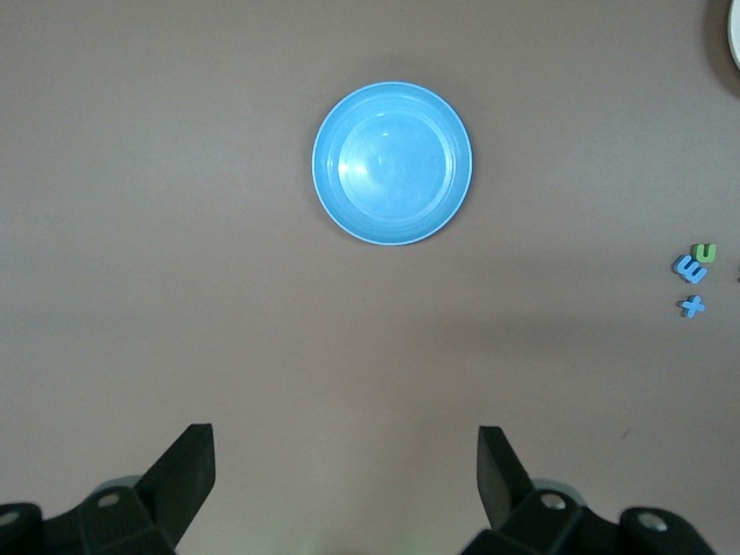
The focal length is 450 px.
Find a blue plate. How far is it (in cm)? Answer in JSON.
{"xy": [391, 149], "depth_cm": 57.6}
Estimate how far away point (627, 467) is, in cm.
63.8
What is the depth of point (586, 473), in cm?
64.2
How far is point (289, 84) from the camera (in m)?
0.57
